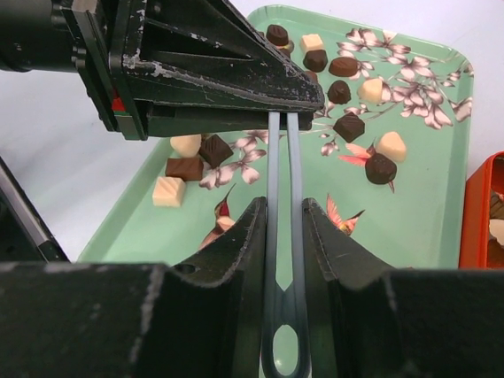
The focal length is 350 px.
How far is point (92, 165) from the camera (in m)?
0.359
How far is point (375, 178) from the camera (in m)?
0.352
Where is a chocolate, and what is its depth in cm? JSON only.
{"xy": [349, 126], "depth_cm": 37.6}
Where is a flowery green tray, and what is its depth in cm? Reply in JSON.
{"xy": [408, 225], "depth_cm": 33.3}
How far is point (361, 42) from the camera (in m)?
0.479
